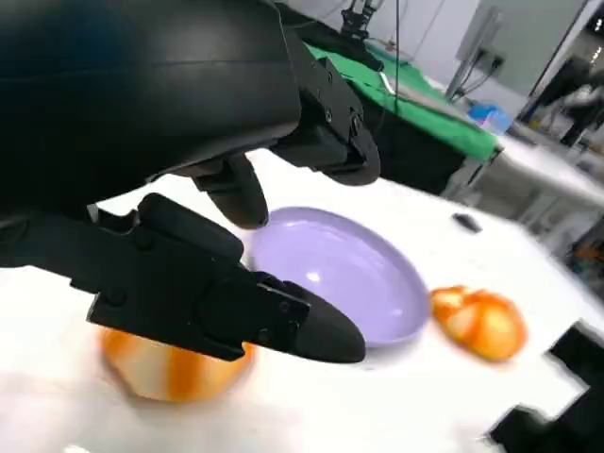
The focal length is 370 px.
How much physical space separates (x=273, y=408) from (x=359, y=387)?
78mm

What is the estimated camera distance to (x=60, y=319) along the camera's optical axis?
0.250 meters

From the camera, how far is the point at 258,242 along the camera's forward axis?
38.7 cm

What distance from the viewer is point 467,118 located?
104.8cm

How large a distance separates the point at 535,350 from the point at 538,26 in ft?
4.080

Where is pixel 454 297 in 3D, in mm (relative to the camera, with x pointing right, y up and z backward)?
(162, -77, -409)

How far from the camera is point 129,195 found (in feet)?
1.281

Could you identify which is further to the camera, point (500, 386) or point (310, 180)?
point (310, 180)

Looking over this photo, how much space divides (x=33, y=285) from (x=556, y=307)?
2.163ft

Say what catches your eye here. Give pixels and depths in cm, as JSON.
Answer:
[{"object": "plate", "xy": [343, 273], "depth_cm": 41.9}]

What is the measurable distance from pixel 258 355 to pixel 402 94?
2.839 ft

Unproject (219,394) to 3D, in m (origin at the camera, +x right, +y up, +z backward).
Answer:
(-0.059, -0.113, -0.251)

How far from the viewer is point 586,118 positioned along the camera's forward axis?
236.9 cm

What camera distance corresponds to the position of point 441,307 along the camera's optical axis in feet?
1.326

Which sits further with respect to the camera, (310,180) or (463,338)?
(310,180)

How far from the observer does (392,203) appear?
0.647 metres

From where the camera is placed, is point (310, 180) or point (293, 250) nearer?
point (293, 250)

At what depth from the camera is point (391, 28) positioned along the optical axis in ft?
6.262
